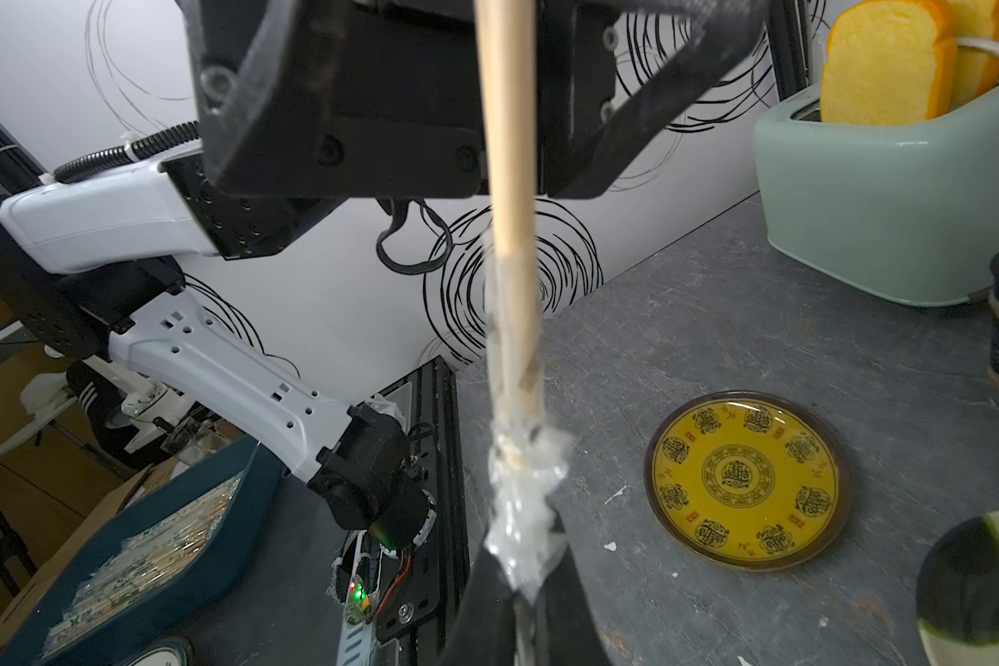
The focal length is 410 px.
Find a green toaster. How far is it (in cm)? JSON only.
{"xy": [897, 207], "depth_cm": 34.1}
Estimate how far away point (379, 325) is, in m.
0.707
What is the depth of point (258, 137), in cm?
8.3
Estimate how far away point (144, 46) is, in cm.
50.8
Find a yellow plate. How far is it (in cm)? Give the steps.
Position in the image: (744, 464)
Edges: (747, 392), (747, 568)
Size in pixels = 568 - 392 = 176 px
Physical size ~ 14.1 cm
Distance from the camera = focal length * physical size / size in pixels = 410 * 14.1 / 176 = 32.8 cm
